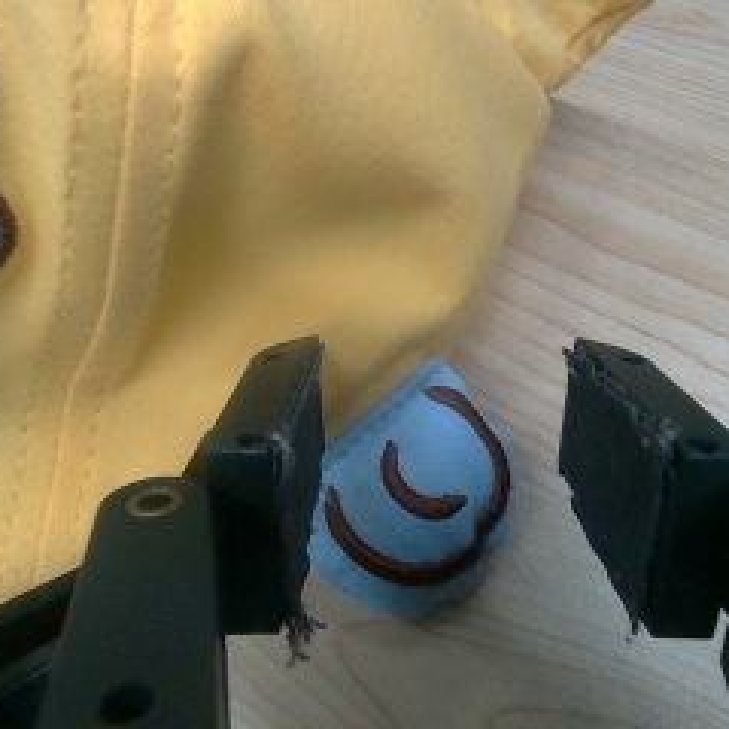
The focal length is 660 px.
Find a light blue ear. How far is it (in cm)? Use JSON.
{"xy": [417, 478], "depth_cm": 12.6}
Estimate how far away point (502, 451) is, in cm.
12.7
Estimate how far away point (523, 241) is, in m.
0.18
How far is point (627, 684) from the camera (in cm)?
12.3
